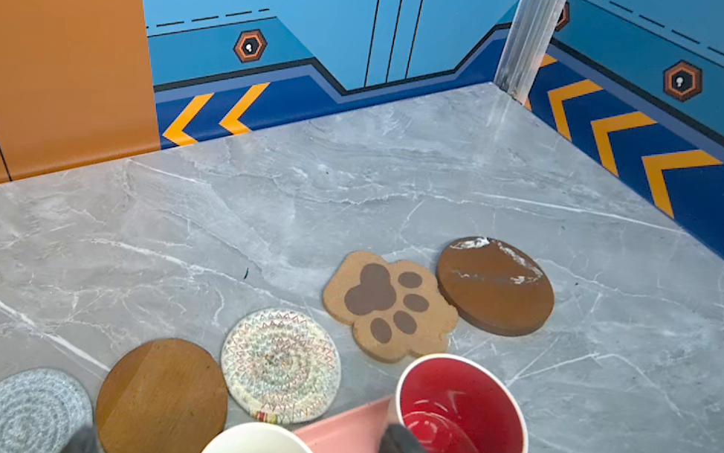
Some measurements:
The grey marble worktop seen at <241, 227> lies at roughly 56.2 cm from the camera.
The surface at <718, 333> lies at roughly 58.2 cm from the camera.
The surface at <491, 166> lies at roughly 71.2 cm from the camera.
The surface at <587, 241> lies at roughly 64.2 cm from the camera.
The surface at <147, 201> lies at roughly 56.4 cm from the camera.
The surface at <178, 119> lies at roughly 64.4 cm from the camera.
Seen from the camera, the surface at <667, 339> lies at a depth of 56.7 cm.
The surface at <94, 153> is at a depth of 60.8 cm.
